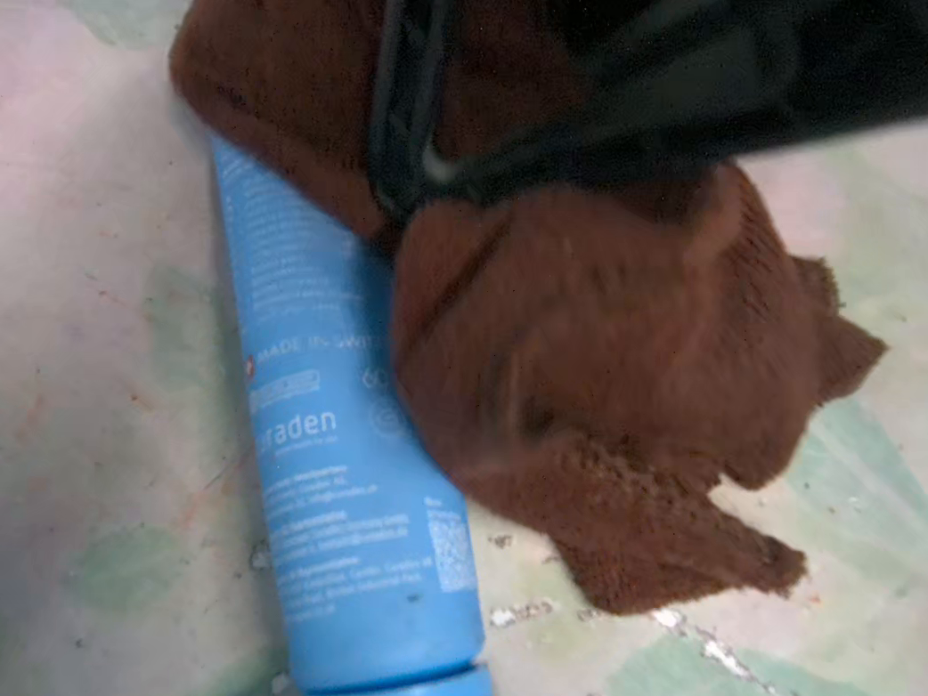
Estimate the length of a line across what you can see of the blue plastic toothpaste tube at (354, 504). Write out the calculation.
Actual size ≈ 2.8 cm
Opposite edges: (265, 517), (456, 490)
Size in the image = √((456 - 265)² + (517 - 490)²) = 193 px
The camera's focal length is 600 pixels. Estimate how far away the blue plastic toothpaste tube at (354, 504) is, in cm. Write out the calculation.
Distance from the camera = focal length × actual size / size in the image = 600 × 2.8 / 193 = 8.7 cm
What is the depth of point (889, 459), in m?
0.116
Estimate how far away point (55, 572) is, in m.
0.103
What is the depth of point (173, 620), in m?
0.102
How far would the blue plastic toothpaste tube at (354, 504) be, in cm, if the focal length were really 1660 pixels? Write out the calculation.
Distance from the camera = focal length × actual size / size in the image = 1660 × 2.8 / 193 = 24.1 cm
